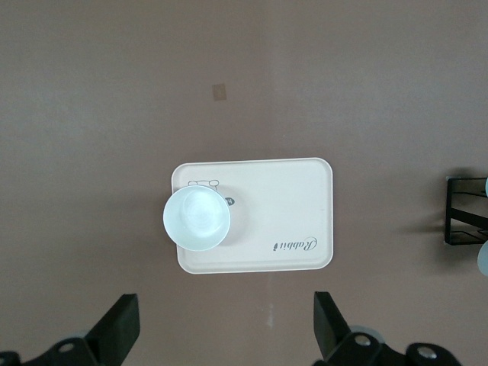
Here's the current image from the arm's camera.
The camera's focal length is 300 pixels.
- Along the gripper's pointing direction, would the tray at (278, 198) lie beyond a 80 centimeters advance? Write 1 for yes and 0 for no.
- 0
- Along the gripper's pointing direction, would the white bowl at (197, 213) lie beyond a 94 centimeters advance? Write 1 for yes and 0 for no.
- 0
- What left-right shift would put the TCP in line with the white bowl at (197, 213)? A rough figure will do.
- left by 8 centimeters
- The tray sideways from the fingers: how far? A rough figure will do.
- right by 7 centimeters
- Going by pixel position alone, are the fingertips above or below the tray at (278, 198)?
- below
